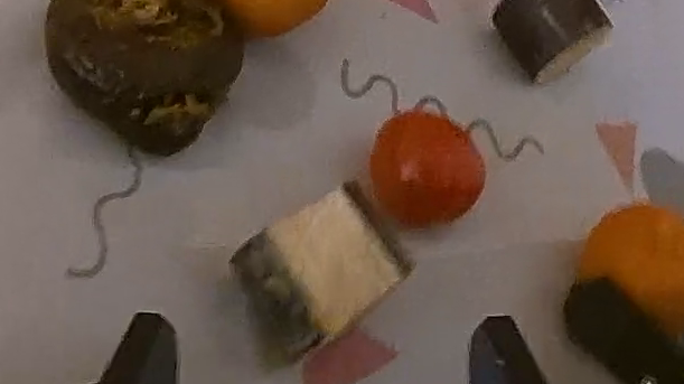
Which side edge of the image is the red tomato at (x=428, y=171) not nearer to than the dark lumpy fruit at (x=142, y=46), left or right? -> left
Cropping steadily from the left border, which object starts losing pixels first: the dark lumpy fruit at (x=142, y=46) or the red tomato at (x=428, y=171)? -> the dark lumpy fruit
